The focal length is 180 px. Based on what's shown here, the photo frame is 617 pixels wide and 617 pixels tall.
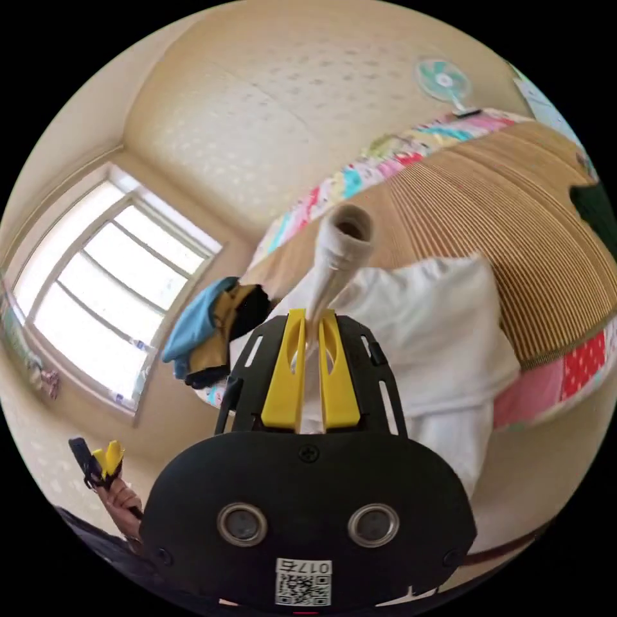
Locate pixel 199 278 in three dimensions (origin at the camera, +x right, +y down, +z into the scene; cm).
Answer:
(-107.1, -35.8, 154.6)

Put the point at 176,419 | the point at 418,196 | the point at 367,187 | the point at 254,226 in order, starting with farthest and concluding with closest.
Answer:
the point at 254,226, the point at 176,419, the point at 367,187, the point at 418,196

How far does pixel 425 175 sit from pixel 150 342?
2.06m

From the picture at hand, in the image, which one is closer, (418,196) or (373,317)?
(373,317)

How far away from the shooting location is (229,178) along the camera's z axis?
1387 mm

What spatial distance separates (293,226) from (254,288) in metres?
0.71

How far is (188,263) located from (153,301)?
585 mm

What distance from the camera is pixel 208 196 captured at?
1557 mm

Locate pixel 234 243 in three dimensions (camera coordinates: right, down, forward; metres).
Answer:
(-0.863, -0.824, 1.867)

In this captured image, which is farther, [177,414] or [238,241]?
[238,241]

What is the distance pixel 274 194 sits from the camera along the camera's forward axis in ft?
4.93

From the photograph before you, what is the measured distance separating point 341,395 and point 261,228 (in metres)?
2.13

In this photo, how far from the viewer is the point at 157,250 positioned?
1.44 meters

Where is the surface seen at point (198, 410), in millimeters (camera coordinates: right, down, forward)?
(-929, 793, 1223)

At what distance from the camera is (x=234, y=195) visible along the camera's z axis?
5.064 ft

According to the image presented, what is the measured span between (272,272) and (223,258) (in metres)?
1.19

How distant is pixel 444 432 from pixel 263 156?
1932 millimetres

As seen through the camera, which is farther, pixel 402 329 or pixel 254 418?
pixel 402 329

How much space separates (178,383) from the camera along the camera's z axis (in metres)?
1.19

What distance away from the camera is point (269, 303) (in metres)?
0.70

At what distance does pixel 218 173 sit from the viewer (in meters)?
1.33

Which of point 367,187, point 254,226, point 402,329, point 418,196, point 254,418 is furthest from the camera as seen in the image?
point 254,226

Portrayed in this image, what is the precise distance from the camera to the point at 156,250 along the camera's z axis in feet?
4.69
